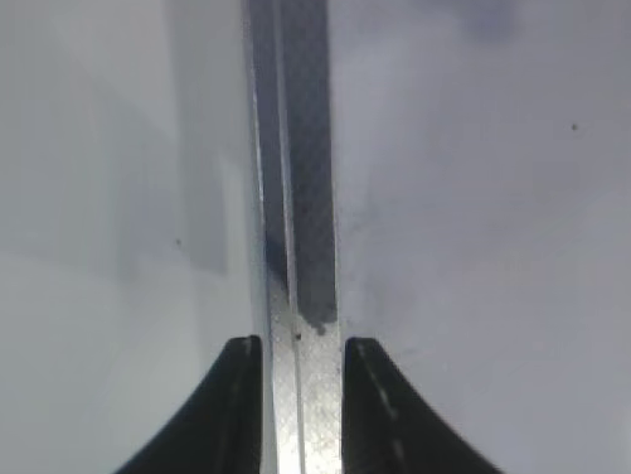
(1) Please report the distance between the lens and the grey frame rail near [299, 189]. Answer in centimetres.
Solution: 14.0 cm
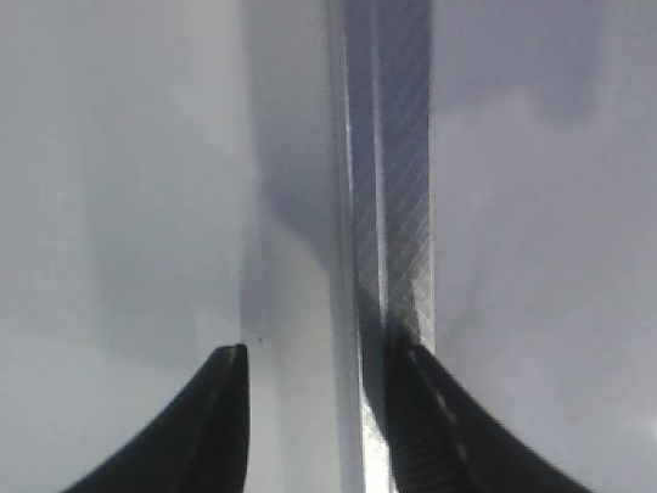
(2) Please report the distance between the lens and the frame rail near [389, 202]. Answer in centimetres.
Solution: 11.8 cm
